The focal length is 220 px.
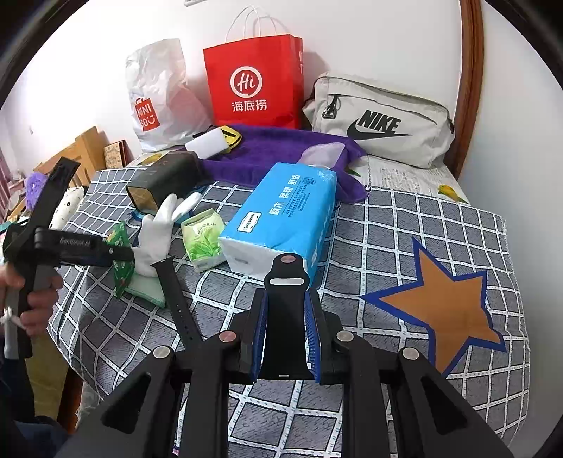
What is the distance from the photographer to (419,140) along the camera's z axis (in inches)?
14.76

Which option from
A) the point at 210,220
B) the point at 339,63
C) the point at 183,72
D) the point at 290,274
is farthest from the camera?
the point at 339,63

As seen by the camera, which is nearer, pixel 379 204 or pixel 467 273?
pixel 467 273

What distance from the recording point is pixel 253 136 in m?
0.495

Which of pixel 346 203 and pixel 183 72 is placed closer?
pixel 346 203

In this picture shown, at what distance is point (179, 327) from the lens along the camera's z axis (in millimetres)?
180

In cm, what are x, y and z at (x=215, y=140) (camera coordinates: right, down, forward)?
(-13.9, -19.7, 38.2)

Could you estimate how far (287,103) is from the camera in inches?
17.35

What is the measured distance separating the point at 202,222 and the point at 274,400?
21.0cm

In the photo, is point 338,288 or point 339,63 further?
point 339,63

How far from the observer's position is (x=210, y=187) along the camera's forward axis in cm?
35.5

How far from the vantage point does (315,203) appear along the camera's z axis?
22.1 cm

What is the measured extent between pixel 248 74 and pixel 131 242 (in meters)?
0.443

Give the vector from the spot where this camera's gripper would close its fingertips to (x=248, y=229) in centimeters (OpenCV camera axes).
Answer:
(-3.6, -4.6, 6.9)

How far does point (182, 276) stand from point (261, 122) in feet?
1.415

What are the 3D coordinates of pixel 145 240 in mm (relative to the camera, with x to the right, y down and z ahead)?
(-182, 0, 239)

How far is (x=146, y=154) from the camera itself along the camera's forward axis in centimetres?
53.9

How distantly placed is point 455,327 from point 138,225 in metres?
0.462

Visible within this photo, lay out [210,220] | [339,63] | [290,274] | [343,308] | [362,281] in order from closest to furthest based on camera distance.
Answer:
[290,274]
[343,308]
[362,281]
[210,220]
[339,63]

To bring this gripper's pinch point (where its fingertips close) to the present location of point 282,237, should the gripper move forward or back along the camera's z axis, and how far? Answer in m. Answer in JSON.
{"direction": "forward", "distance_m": 0.062}

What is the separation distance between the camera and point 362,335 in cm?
16.6

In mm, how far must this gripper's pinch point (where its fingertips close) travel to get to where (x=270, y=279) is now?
17

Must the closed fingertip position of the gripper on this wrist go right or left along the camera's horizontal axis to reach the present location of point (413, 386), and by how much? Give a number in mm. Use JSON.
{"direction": "right", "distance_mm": 40}

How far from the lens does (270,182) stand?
255mm

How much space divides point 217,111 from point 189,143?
19.7 centimetres

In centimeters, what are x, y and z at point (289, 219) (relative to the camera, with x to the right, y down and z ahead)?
(0.3, -1.9, 20.4)

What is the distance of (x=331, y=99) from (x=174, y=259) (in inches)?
17.83
